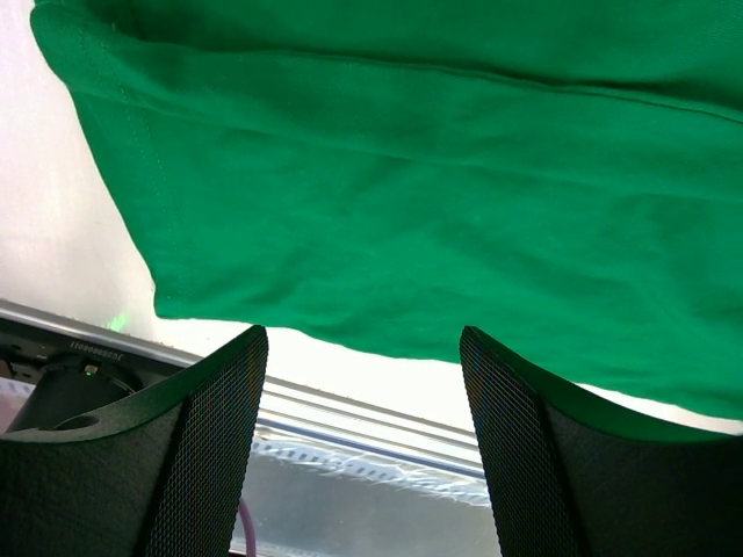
- Range to the green cloth at column 441, row 174 in metres?
- 0.185 m
- Does the green cloth at column 441, row 174 appear on the right-hand side relative to the gripper? True or false?
- true
